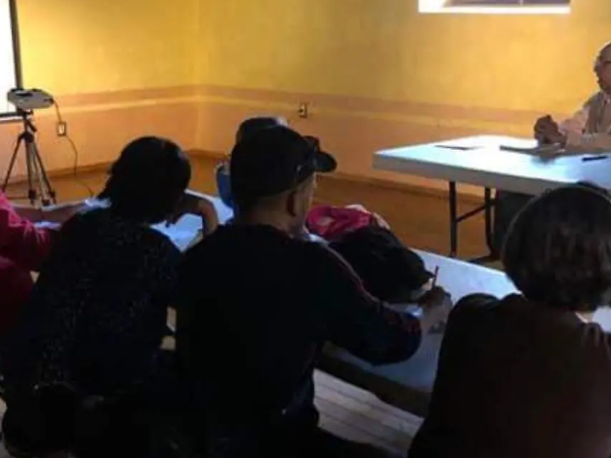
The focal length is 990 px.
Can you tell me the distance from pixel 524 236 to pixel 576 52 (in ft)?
15.3

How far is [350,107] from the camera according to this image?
7.17 m

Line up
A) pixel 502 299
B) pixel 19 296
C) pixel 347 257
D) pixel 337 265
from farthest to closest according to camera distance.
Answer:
pixel 19 296 > pixel 347 257 > pixel 337 265 > pixel 502 299

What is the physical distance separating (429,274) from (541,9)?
4254 mm

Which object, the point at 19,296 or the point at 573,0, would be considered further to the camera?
the point at 573,0

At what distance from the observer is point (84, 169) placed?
7.74 meters

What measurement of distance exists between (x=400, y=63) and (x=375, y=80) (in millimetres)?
263

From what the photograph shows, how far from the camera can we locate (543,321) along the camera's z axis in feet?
4.19

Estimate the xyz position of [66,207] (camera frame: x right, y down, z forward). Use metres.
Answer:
(-0.66, -0.06, 2.78)

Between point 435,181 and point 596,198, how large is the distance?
536 centimetres

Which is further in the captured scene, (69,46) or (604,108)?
(69,46)

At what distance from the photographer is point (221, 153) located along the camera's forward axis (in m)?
8.30

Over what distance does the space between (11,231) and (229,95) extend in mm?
5796

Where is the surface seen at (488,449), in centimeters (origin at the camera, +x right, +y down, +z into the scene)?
(24, 29, 130)

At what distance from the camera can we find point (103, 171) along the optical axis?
7797 mm

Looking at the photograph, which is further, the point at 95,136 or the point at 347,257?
the point at 95,136

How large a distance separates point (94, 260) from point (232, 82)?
247 inches

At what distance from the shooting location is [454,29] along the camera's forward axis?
6381 millimetres

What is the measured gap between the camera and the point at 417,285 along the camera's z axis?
2031 mm

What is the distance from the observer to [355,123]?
7161mm

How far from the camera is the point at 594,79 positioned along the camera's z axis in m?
5.63

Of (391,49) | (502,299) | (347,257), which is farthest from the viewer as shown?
(391,49)

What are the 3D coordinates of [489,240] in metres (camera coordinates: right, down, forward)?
(0.90, 0.05, 4.81)
